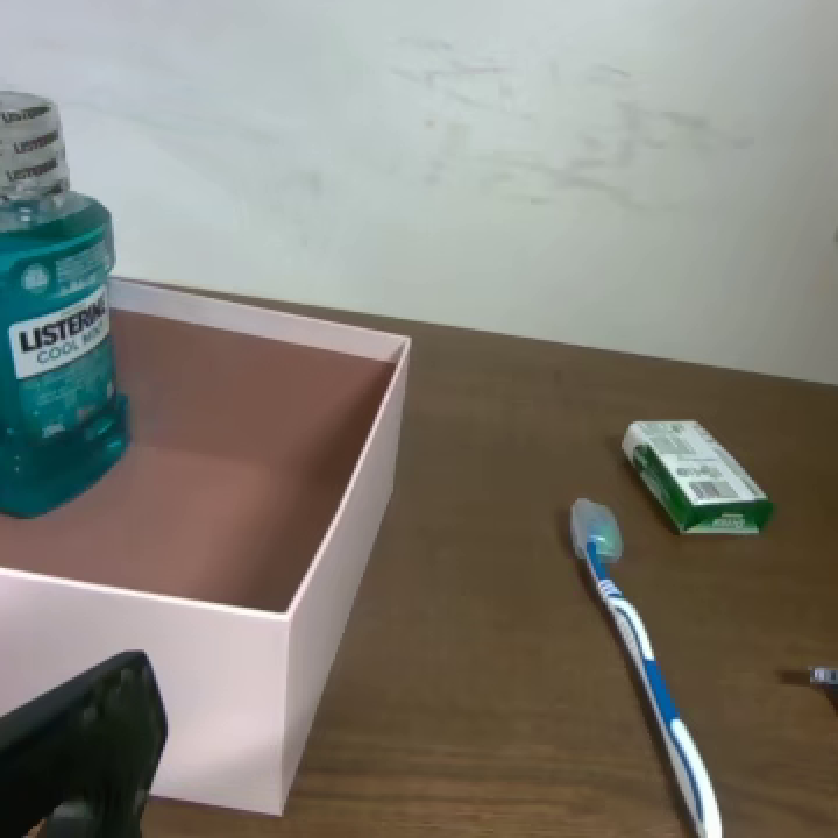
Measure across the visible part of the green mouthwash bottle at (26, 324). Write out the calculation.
Real size ≈ 17.3 cm
Edge pixels: (7, 93), (43, 511)
Apparent size = √((43 − 7)² + (511 − 93)²) = 420 px
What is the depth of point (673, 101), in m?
0.552
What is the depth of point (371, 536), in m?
0.348
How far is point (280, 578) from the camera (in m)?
0.336
